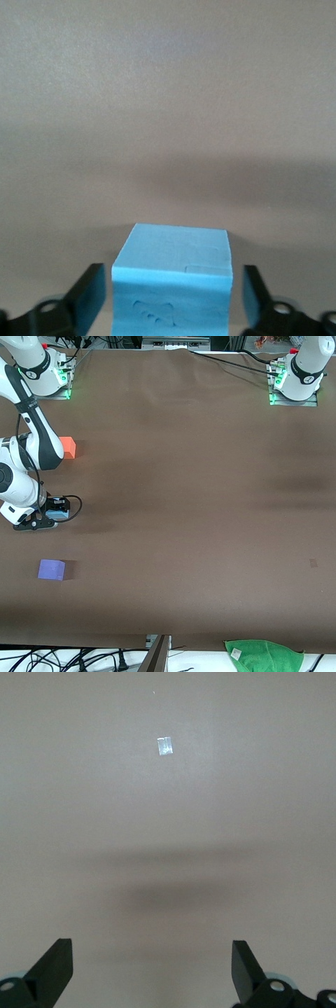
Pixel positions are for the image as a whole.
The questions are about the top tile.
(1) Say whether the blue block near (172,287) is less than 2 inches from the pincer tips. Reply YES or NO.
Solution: YES.
